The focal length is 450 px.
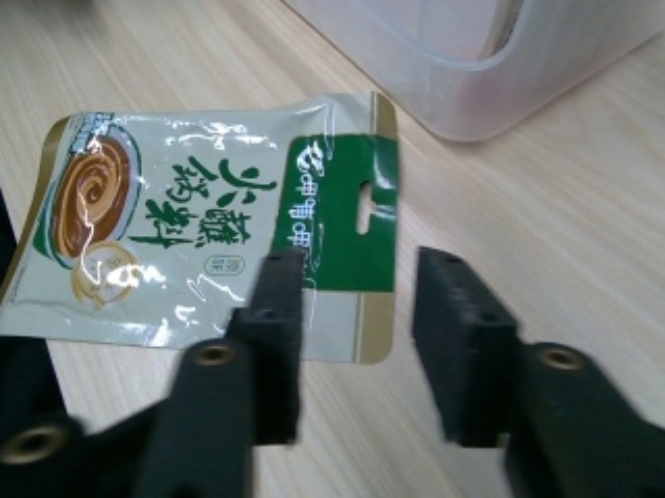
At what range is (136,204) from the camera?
0.648 ft

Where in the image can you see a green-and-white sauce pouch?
(206, 229)

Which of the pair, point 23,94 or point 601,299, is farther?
point 23,94

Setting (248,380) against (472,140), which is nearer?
(248,380)

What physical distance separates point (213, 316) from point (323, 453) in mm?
66

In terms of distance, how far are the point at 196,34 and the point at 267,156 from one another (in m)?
0.123

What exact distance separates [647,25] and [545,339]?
5.68 inches

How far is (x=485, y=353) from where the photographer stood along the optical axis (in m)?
0.075

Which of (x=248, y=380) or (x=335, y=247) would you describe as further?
(x=335, y=247)

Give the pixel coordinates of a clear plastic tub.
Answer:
(499, 73)

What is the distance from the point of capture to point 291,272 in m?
0.098

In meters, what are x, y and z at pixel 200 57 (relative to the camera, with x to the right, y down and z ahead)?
(-0.077, -0.113, 0.261)

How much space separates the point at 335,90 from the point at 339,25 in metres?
0.030

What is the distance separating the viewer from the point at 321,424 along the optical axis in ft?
0.504

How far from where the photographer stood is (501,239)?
0.581ft

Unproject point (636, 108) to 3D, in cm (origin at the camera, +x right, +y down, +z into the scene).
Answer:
(13.0, -6.0, 19.7)

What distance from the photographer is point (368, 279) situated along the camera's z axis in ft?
0.577

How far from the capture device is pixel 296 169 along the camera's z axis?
20.2 centimetres

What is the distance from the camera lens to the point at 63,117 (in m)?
0.255
